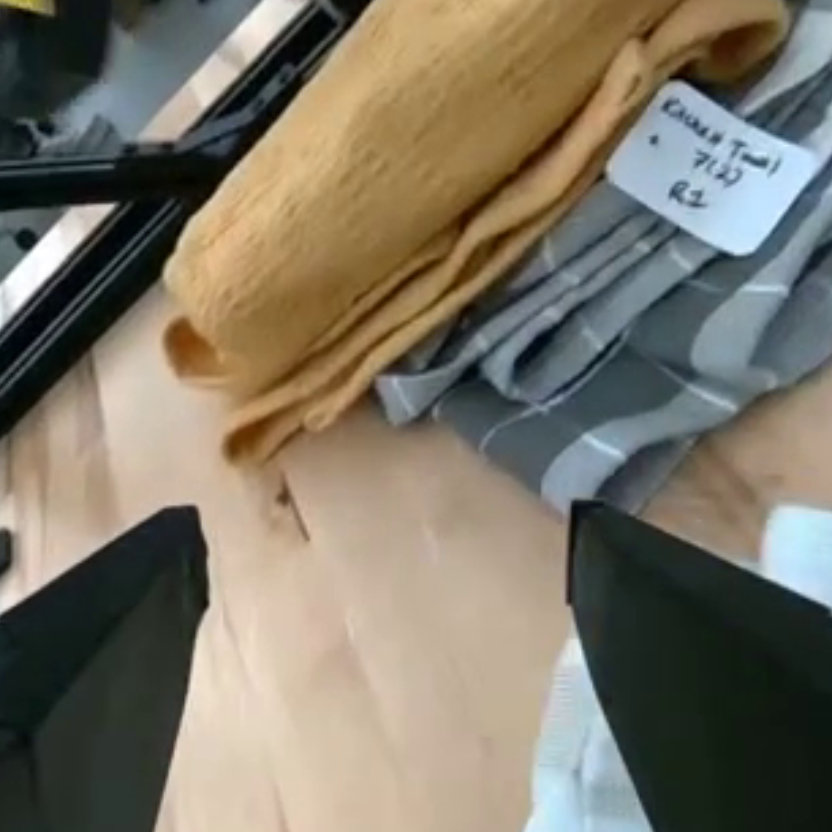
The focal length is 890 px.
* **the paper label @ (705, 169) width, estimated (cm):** 3.5
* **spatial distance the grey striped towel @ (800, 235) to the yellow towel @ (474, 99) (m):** 0.104
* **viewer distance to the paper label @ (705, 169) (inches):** 10.0
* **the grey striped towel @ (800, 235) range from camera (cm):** 23.4
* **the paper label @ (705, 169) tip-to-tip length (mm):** 53
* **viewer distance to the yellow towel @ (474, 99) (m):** 0.278
